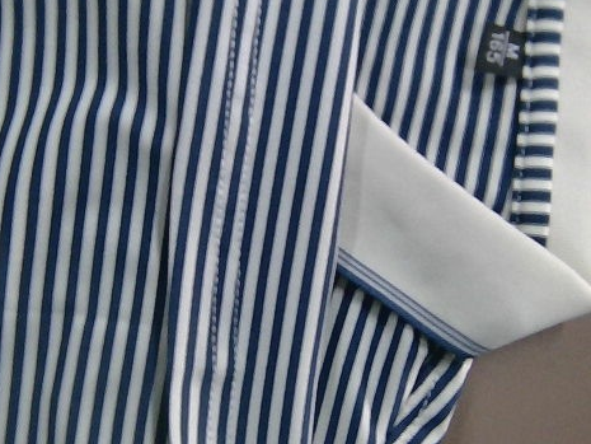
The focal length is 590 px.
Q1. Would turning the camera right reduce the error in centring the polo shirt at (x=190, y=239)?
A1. no

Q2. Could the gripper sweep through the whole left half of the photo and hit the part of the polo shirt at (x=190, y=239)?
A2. yes

